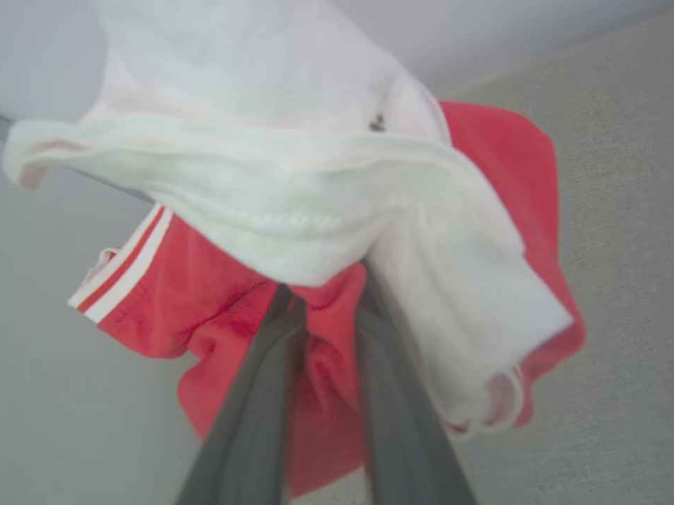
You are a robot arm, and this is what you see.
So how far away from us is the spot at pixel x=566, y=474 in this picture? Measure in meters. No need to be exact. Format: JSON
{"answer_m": 0.25}
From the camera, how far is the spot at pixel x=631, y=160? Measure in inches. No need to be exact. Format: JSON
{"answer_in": 11}
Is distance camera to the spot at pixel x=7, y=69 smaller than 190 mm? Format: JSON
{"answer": false}
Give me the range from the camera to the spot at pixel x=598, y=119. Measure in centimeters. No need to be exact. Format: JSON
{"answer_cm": 31}
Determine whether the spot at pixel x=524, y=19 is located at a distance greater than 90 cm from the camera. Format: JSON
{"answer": false}
